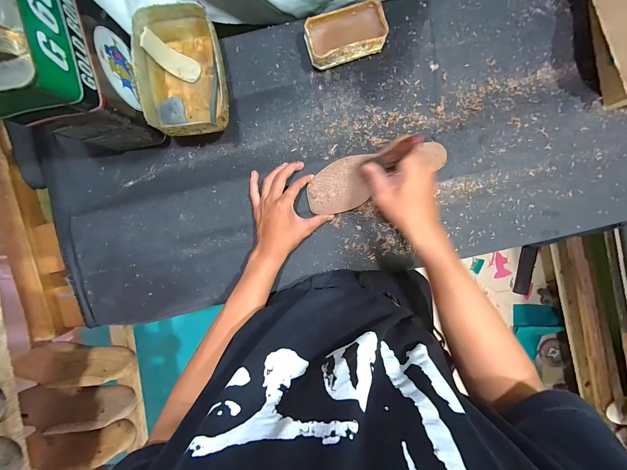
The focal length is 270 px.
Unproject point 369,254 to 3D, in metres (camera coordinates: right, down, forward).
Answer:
(0.101, 0.036, 0.487)

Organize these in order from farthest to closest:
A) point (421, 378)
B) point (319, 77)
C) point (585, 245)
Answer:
point (585, 245) > point (319, 77) > point (421, 378)

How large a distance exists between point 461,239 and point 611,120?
0.33m

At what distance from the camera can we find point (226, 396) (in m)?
0.24

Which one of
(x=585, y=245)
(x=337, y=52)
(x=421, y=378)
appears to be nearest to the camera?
(x=421, y=378)

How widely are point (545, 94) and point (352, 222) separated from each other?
420 millimetres

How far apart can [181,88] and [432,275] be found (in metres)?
0.51

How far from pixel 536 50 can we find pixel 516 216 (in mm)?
298

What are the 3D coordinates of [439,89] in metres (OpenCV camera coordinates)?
(0.228, -0.264, 0.487)

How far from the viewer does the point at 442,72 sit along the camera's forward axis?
0.48m

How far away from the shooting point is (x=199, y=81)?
18.24 inches

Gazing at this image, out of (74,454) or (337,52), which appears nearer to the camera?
(337,52)

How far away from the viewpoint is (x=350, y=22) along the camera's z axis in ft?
1.44

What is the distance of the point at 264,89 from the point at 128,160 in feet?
0.95

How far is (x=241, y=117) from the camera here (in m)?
0.49

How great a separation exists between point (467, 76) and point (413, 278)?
1.246 feet

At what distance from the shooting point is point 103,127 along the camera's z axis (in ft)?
1.23

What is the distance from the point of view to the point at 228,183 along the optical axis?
0.49 meters

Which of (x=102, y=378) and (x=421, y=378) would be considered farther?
(x=102, y=378)

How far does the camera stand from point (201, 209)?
486mm

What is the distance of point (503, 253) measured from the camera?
137.0cm

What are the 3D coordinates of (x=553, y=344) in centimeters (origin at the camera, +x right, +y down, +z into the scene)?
(121.4, 55.2, 136.1)
